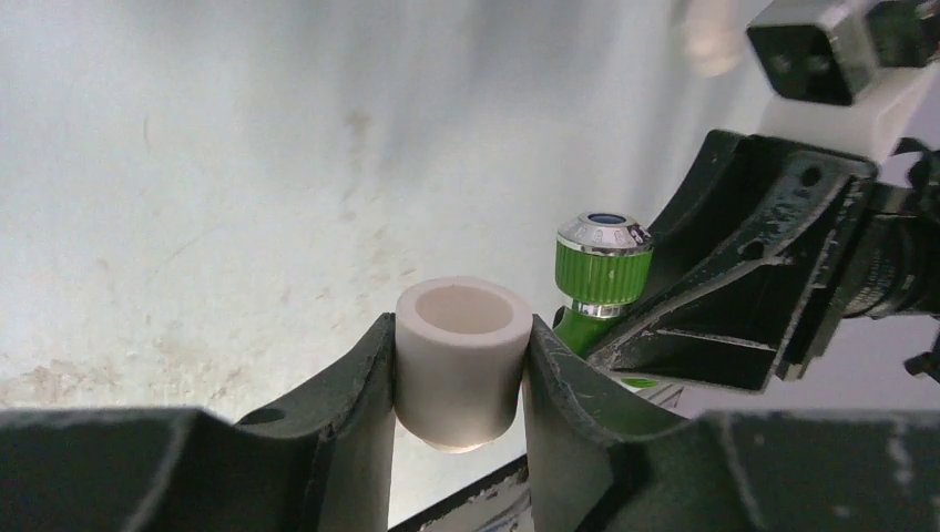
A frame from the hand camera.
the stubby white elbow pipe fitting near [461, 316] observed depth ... 130 mm
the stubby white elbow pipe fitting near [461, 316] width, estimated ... 31 mm
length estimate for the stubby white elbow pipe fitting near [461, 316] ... 45 mm
